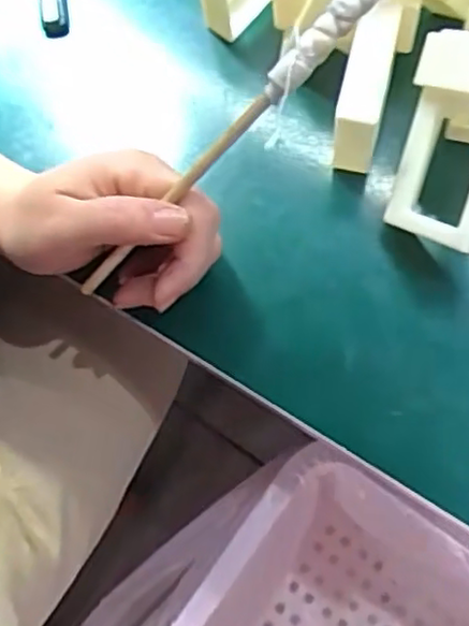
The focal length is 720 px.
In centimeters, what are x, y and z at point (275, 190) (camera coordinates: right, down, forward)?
(2.2, -6.7, 38.7)

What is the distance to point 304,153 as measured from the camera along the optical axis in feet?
1.27

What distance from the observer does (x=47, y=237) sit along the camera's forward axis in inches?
12.35

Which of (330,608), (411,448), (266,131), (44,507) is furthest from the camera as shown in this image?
(330,608)

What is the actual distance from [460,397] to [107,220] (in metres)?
0.19

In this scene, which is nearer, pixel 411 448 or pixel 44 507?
pixel 411 448

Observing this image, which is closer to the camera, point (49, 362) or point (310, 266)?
point (310, 266)

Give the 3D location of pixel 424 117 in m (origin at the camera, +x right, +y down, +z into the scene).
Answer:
(0.093, -0.095, 0.338)

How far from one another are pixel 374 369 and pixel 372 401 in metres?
0.01

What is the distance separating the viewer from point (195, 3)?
414mm

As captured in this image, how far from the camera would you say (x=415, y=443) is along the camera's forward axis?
34.8cm

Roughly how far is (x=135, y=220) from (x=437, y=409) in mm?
172

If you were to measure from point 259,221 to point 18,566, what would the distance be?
0.855 feet

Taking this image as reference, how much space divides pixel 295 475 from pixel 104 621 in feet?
0.58

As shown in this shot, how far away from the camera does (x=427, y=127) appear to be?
34.0cm

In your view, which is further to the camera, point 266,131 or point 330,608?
point 330,608

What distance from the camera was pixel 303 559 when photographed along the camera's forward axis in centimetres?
75.3

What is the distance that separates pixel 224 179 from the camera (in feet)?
1.28

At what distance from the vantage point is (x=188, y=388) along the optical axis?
1127 millimetres

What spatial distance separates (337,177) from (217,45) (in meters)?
0.11

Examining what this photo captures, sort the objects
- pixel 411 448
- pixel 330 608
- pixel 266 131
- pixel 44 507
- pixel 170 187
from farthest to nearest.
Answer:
pixel 330 608 > pixel 44 507 > pixel 266 131 > pixel 411 448 > pixel 170 187

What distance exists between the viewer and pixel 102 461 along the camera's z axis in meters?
0.51

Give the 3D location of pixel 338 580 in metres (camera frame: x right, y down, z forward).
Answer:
(0.106, 0.266, 0.746)
